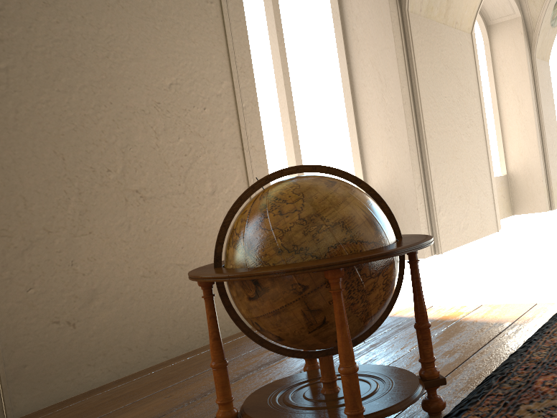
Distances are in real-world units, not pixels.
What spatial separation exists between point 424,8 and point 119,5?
6.96 meters

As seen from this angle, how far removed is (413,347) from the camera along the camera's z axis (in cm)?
487

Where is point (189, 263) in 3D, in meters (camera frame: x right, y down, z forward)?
(-0.85, 0.53, 6.19)

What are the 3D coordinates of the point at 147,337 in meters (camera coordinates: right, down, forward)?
(-1.16, 1.14, 5.69)

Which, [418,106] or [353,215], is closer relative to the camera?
[353,215]

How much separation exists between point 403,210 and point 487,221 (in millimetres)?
3005

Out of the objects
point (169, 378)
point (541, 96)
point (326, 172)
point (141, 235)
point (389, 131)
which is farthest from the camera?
point (541, 96)

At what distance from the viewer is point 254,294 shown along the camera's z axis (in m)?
3.01

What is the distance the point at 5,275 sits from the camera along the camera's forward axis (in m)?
4.74

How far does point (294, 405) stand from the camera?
10.5 ft

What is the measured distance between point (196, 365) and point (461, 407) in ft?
8.77

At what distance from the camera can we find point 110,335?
5.39 meters

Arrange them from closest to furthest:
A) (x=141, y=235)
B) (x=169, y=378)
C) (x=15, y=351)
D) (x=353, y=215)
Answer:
(x=353, y=215)
(x=15, y=351)
(x=169, y=378)
(x=141, y=235)

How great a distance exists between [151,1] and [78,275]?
2.72 meters

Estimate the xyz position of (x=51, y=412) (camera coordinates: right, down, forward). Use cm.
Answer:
(-165, 148, 469)

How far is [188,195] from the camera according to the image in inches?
247

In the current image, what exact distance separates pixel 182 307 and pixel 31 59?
2506 mm

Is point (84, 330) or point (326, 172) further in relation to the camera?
point (84, 330)

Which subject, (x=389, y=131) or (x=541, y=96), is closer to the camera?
(x=389, y=131)

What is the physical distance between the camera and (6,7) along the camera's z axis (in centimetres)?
502

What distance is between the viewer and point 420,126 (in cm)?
1079

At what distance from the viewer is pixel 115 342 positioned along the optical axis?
5.42 meters

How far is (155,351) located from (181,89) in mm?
2540
